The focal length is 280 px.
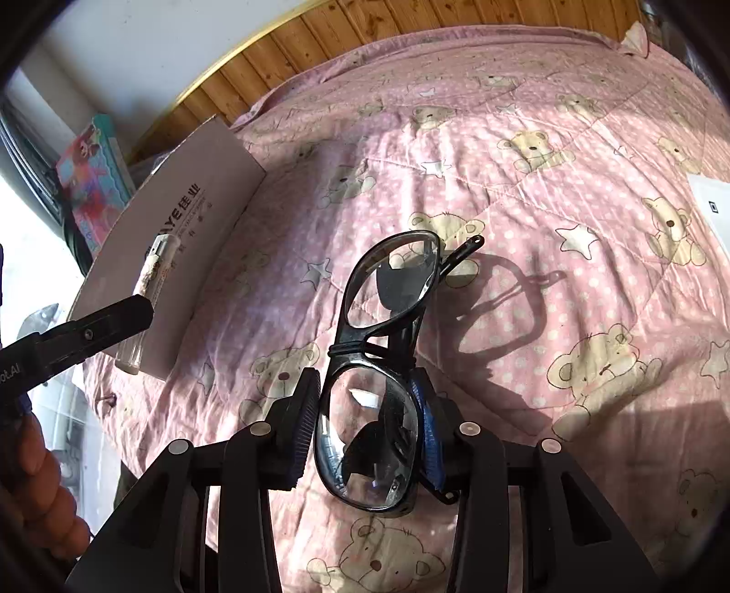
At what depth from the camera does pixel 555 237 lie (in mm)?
133

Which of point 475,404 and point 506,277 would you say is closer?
point 475,404

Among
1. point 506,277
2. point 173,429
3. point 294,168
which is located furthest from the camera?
point 294,168

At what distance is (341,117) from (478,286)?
348 millimetres

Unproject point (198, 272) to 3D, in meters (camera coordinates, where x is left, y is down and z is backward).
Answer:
(0.175, -0.031, -0.264)

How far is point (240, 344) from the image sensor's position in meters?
0.202

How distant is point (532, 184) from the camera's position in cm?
15.8

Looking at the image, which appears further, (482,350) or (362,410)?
(482,350)

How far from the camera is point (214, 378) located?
0.648 ft

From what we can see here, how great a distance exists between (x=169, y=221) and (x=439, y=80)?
0.403 metres

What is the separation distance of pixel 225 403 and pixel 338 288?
11.8 cm

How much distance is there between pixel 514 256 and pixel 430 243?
54 mm

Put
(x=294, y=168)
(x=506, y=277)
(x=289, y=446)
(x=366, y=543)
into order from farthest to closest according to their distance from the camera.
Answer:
(x=294, y=168), (x=506, y=277), (x=366, y=543), (x=289, y=446)

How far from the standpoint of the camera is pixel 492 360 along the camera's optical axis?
0.121 m

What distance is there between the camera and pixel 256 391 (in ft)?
0.561

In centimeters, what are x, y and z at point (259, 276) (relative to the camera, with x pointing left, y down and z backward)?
(8.9, -2.2, -23.3)

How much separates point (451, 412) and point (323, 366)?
9.2 centimetres

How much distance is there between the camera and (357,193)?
0.755 ft

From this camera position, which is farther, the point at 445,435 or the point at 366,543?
the point at 366,543

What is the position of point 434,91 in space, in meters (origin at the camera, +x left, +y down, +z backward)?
(-0.097, -0.279, -0.287)

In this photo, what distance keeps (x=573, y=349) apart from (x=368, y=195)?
18.8 cm

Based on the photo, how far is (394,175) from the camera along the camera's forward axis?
22.2cm

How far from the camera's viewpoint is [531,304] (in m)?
0.124
